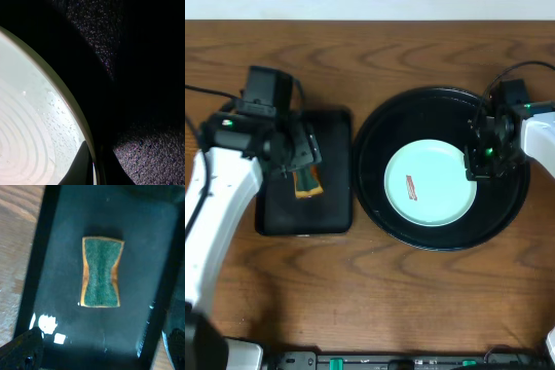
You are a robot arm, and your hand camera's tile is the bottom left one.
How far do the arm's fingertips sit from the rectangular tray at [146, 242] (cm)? 18.3 centimetres.
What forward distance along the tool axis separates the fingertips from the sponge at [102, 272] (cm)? 13.0 centimetres.
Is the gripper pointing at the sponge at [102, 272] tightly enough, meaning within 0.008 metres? No.
